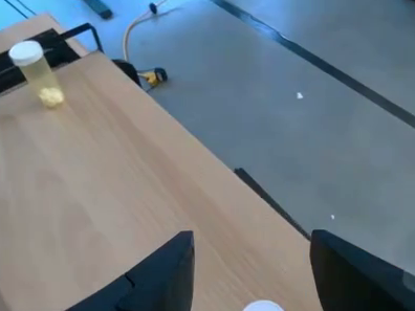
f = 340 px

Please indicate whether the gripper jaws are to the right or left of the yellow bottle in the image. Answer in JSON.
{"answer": "right"}
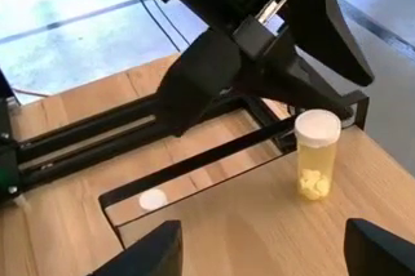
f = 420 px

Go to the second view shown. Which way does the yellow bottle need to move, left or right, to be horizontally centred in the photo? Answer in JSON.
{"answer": "left"}
